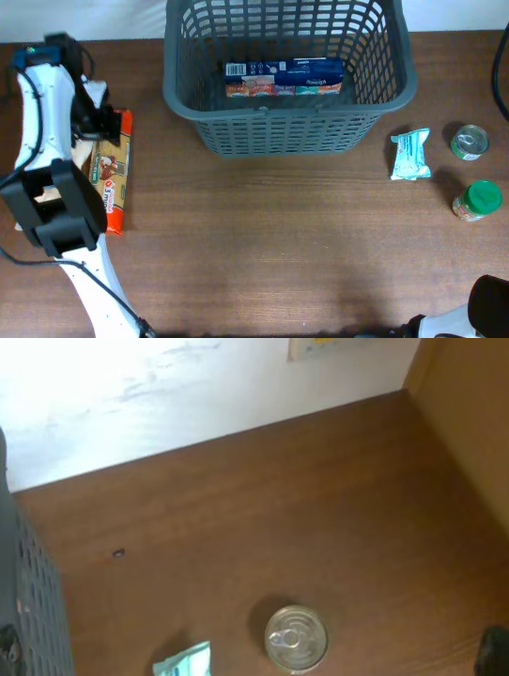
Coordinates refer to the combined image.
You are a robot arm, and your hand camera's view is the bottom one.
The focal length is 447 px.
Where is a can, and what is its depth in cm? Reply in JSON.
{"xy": [295, 638], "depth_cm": 52.3}
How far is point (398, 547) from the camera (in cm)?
61.9
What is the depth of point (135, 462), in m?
0.688
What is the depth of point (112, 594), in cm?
57.9
